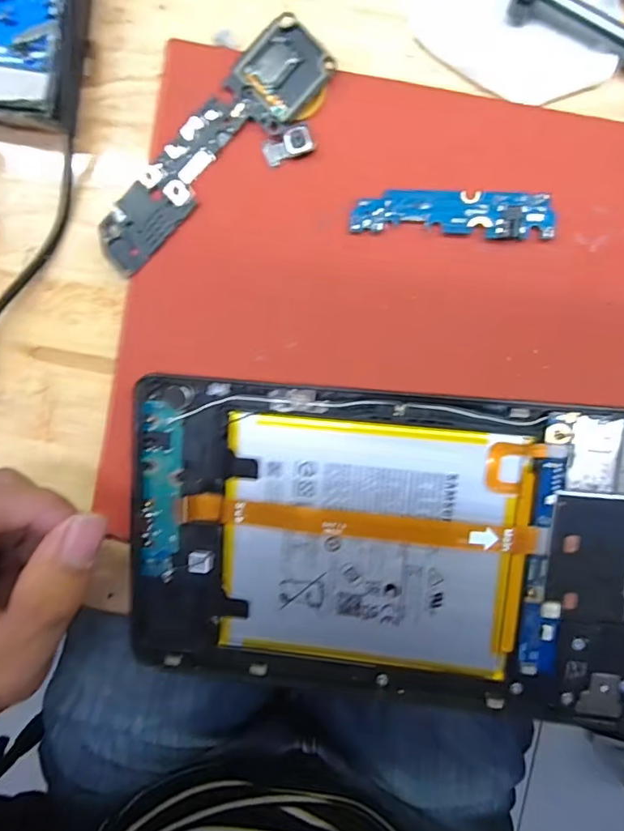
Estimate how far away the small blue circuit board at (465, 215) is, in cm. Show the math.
Endpoints: (350, 212), (556, 219)
True size ≈ 7.4 cm
Size in the image = √((556 - 350)² + (219 - 212)²) = 206 px
Focal length ≈ 500 px
Distance from the camera = focal length · true size / size in the image = 500 · 7.4 / 206 = 18.0 cm
